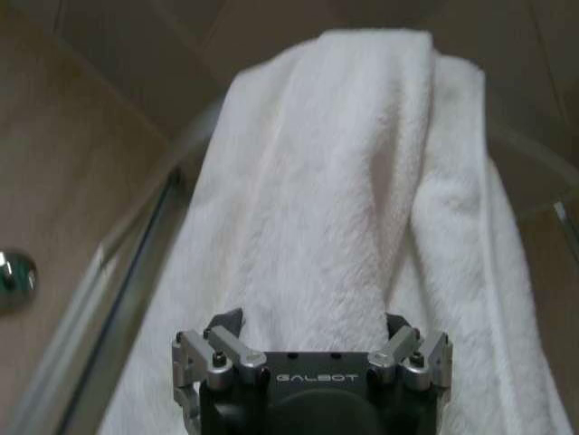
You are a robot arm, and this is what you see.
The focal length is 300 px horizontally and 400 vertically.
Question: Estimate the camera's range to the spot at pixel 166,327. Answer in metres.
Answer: The spot at pixel 166,327 has a depth from the camera of 0.217 metres.

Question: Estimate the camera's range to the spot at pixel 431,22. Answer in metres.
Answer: The spot at pixel 431,22 has a depth from the camera of 0.628 metres.

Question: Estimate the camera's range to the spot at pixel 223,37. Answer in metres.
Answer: The spot at pixel 223,37 has a depth from the camera of 0.735 metres.

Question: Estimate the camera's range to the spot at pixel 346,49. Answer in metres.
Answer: The spot at pixel 346,49 has a depth from the camera of 0.308 metres.

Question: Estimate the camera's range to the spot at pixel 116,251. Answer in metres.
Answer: The spot at pixel 116,251 has a depth from the camera of 0.695 metres.

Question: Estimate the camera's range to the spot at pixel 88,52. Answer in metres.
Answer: The spot at pixel 88,52 has a depth from the camera of 0.824 metres.

